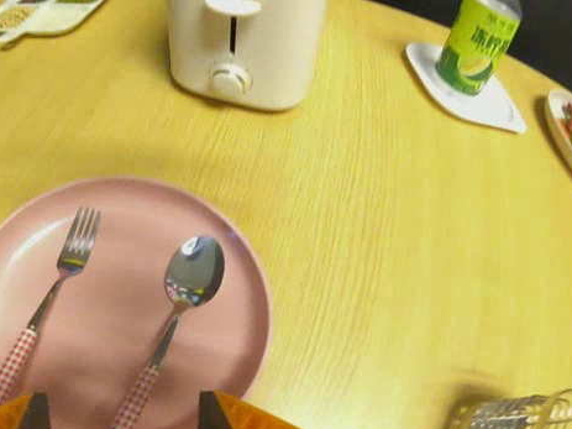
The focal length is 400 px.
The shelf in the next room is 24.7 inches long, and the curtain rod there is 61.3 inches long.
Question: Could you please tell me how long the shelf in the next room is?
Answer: The shelf in the next room is 24.7 inches long.

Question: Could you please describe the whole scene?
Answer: A light wooden table holds a pink plate with a fork and a spoon that have red-and-white checkered handles. Behind it is a cream-coloured toaster, and a green can stands on a small white dish at the upper right. A gold-coloured openwork object is partly visible at the lower right, and orange and black gripper tips show along the bottom edge.

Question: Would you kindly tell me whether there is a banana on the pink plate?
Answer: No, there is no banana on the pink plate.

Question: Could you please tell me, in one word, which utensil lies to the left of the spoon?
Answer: Fork

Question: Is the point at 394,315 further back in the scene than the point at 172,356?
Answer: yes

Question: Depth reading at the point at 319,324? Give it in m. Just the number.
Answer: 0.272

